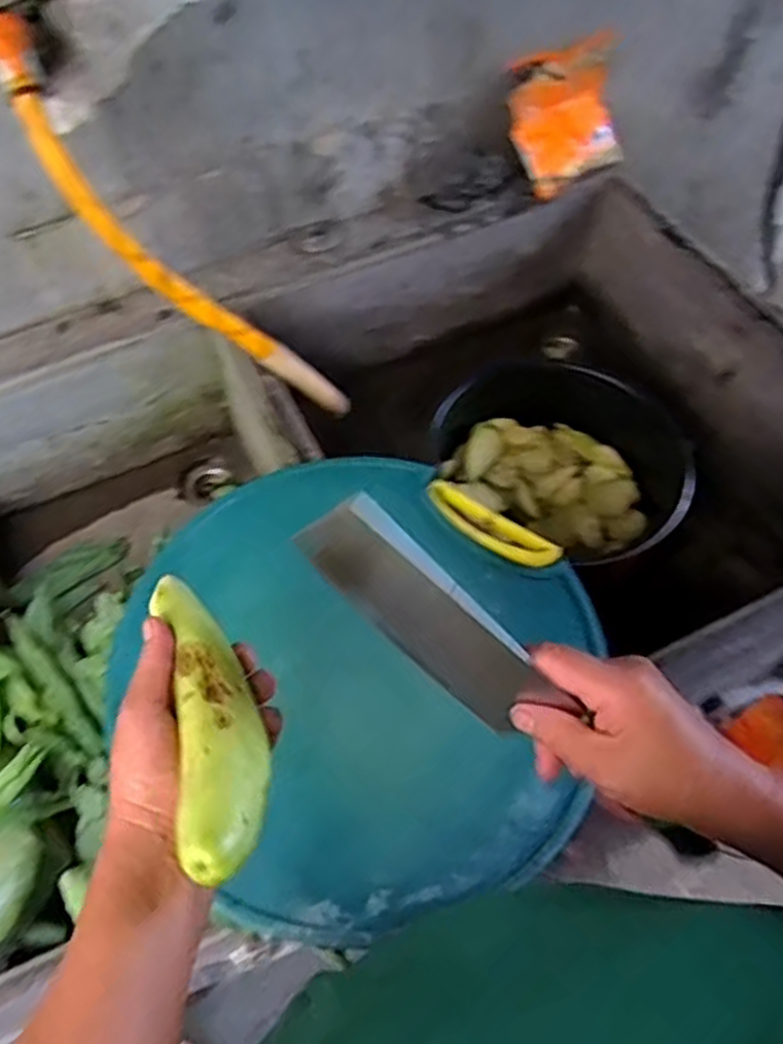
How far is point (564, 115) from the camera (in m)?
0.854
